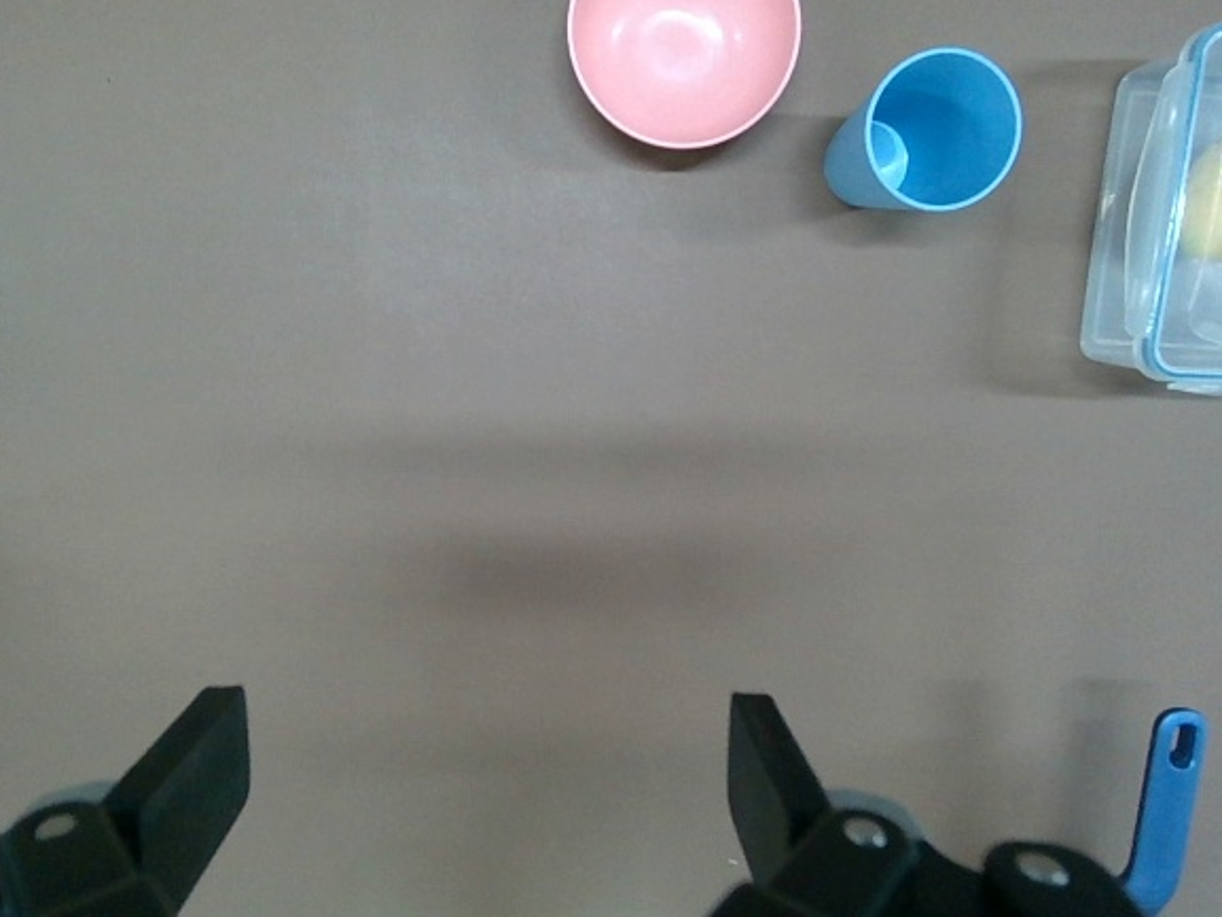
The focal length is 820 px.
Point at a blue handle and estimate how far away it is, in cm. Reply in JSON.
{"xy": [1182, 727], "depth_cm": 49.2}
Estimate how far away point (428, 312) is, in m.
0.541
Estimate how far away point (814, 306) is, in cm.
54.3
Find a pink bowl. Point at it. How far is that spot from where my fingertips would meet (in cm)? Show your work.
Where the fingertips would meet: pixel (495, 710), depth ≈ 16.4 cm
Pink bowl: pixel (683, 11), depth ≈ 50.2 cm
Forward = object depth − fingertip depth = 50.2 − 16.4 = 33.8 cm
Right of the fingertips ≈ 9.3 cm
Down from the fingertips ≈ -30.6 cm
Total distance = √(forward² + right² + down²) = √(33.8² + 9.3² + (-30.6)²) = 46.5 cm
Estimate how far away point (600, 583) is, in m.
0.566
